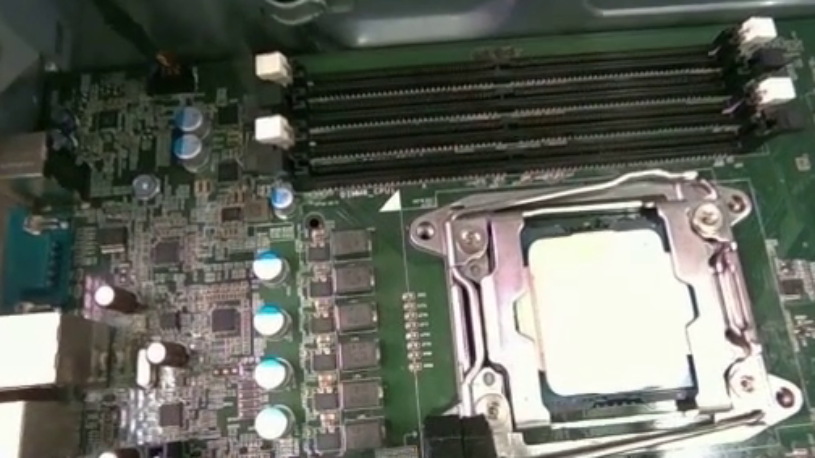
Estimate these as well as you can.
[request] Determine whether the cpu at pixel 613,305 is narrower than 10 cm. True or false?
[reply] true
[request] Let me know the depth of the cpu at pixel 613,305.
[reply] around 17.5 cm
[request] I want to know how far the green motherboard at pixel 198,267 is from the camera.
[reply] around 18.4 cm
